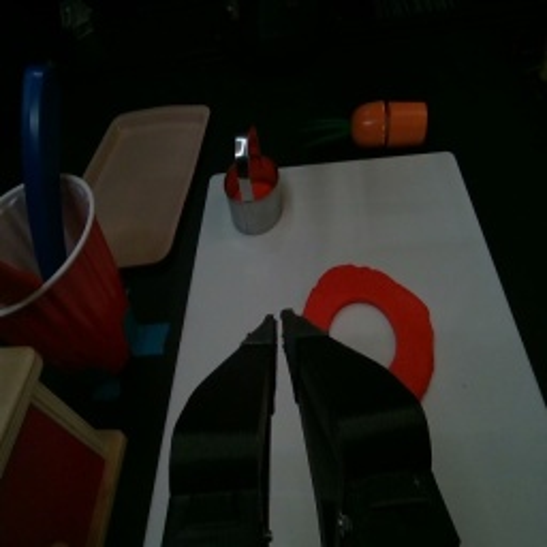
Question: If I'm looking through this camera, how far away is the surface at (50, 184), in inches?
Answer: 9.2 in

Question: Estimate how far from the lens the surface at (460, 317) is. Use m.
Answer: 0.272 m

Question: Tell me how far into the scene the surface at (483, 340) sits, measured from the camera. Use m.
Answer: 0.260 m

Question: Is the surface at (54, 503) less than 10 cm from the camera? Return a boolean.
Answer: false

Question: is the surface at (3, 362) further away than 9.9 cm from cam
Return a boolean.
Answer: true

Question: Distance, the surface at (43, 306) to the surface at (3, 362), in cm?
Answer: 3.9 cm

